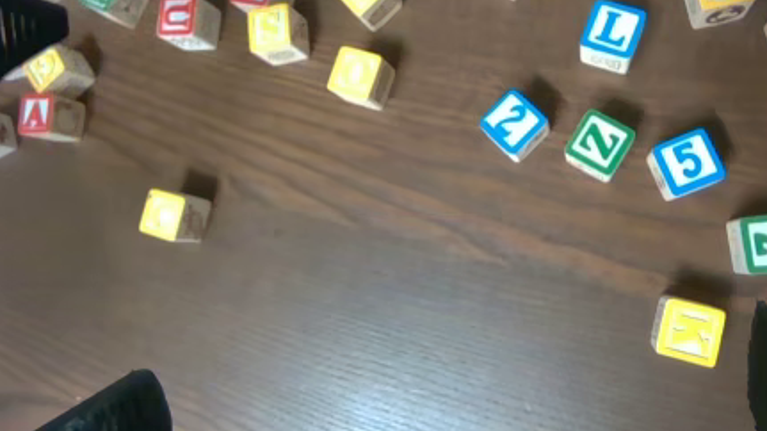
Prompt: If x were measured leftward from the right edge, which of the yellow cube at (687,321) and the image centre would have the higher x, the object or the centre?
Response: the centre

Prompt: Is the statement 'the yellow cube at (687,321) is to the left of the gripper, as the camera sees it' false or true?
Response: false

